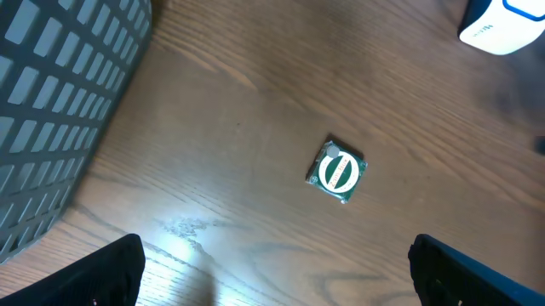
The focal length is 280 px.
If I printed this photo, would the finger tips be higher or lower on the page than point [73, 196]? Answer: Lower
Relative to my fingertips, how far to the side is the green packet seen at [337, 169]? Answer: Right by 85 millimetres
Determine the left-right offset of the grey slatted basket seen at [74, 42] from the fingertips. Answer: Left by 154 millimetres
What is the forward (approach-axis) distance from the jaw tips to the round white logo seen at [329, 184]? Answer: 249 millimetres
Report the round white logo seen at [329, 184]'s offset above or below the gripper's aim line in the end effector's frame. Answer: Down by 130 millimetres
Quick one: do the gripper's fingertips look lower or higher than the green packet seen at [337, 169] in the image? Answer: Lower
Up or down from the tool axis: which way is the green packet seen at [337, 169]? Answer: Down
